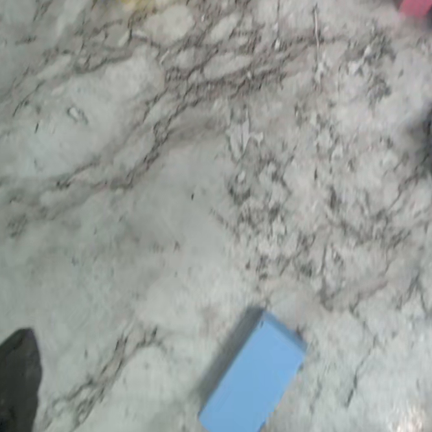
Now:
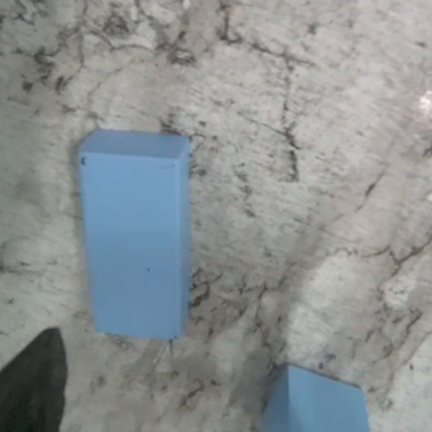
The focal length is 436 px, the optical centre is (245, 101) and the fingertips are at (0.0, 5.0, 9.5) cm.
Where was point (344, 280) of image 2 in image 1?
out of view
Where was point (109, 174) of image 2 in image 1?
[261, 341]
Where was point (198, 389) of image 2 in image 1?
out of view
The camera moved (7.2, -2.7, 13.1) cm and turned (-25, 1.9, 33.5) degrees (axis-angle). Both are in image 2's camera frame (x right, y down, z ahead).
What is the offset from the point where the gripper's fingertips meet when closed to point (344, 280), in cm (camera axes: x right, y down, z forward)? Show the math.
Same point in image 1: out of view, so can't triangulate
Estimated depth: about 14.3 cm
Right of the camera: about 3.2 cm
Down from the camera: about 5.5 cm
Offset = (right, down, depth) - fingertips = (3.2, 5.5, 14.3) - (0.0, 5.0, 9.5) = (3.2, 0.5, 4.8) cm
Between the fingers? no
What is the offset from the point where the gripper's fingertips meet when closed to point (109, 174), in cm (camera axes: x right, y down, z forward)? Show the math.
Same point in image 1: (261, 341)
Lens distortion: small
With the camera's turn undone = (261, 341) rotated by (25, -1.9, -33.5) degrees = (310, 101)
Shift in x = 310 - 109 = 201 px
Pixels from centre = 310 - 245 = 65 px
Depth = (focal length * move right - pixels from centre * move ahead) / shift = (436 * 7.2 - 65 * 13.1) / 201 = (3139.2 - 851.5) / 201 = 2287.7 / 201 = 11.4 cm
Right of the camera = (x - centre x) * depth / focal length = (109 - 245) * 11.4 / 436 = -3.6 cm
Down from the camera = (y - centre y) * depth / focal length = (174 - 101) * 11.4 / 436 = 1.9 cm
Offset = (right, down, depth) - fingertips = (-3.6, 1.9, 11.4) - (0.0, 5.0, 9.5) = (-3.6, -3.1, 1.9) cm
Between the fingers? no
